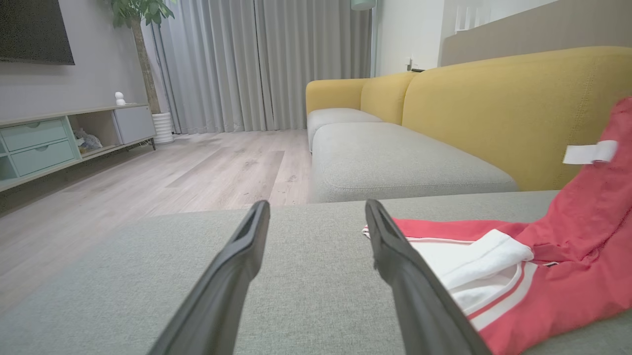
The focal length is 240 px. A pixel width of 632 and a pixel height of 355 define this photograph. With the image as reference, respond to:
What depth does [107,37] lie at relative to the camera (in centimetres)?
239.1

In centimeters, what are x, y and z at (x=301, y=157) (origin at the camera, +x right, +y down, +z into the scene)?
(-12.2, -27.2, 215.6)

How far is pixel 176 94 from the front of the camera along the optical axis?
3440 mm

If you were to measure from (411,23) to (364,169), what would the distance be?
2113mm

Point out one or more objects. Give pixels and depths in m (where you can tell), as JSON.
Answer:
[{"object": "yellow sofa", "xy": [493, 108], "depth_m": 0.808}, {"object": "wall-mounted television", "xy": [34, 30]}]

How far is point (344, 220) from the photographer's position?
1.226ft

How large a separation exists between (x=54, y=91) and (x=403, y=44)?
3.04 meters

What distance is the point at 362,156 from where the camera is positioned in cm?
77.9

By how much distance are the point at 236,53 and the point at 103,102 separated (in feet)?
5.68

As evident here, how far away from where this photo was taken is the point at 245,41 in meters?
3.26

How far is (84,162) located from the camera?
2.21 meters

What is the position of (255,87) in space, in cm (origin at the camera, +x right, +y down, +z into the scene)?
(-87.3, -146.0, 346.8)

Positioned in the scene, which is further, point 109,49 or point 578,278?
point 109,49

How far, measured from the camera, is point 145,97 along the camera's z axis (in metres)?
2.96

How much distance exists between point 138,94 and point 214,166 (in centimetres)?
179.7

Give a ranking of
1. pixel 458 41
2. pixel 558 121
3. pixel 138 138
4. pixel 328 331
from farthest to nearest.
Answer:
pixel 138 138 → pixel 458 41 → pixel 558 121 → pixel 328 331

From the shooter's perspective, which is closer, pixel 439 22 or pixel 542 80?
pixel 542 80

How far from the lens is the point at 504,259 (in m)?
0.22
